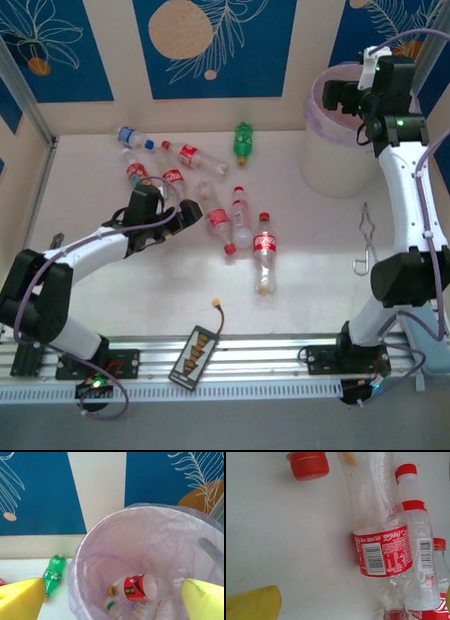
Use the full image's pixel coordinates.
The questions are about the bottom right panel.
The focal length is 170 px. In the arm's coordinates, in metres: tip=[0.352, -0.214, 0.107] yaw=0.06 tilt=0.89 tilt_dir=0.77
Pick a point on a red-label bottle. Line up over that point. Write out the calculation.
Red-label bottle: pixel (383, 551)
Going straight down, the gripper lands at: (300, 574)
Offset right in the picture: about 0.058 m
Offset up in the picture: about 0.022 m
Picture right, in the arm's axes = (cos(yaw), sin(yaw)) = (cos(0.06), sin(0.06)) = (0.998, 0.060)
Picture up, in the arm's axes = (-sin(yaw), cos(yaw)) = (-0.060, 0.998)
Move = offset right * picture right + offset up * picture up = 0.058 * (0.998, 0.060) + 0.022 * (-0.060, 0.998) = (0.057, 0.025) m
Goal = tip + move = (0.352, -0.214) + (0.057, 0.025) = (0.409, -0.189) m
Distance to move = sqrt(0.057^2 + 0.025^2) = 0.062 m
Lined up to begin with (within 0.02 m)? 0.062 >= 0.02, so no
